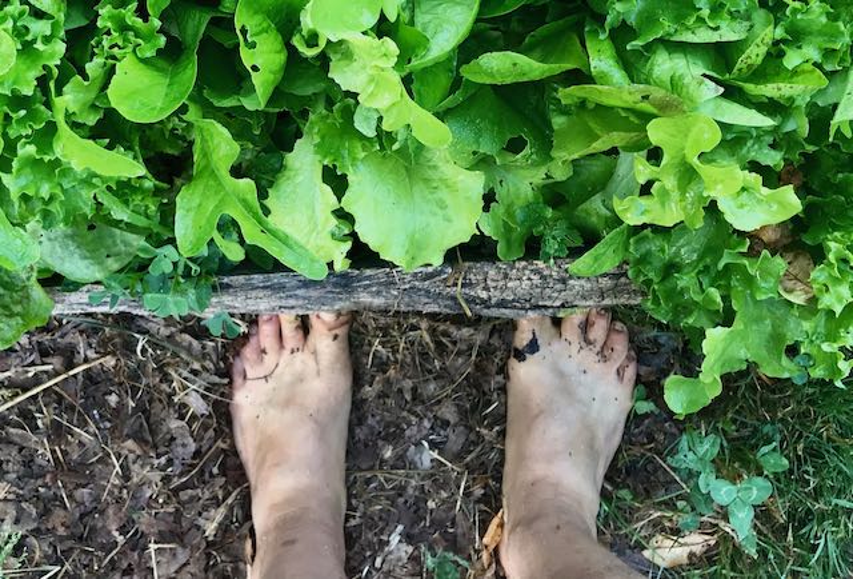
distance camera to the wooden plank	1.23 meters.
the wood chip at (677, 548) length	0.07 meters.
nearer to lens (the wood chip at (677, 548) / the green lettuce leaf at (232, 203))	The green lettuce leaf.
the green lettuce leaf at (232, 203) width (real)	0.07 meters.
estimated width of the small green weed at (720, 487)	0.10 meters.
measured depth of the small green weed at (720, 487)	1.31 meters.
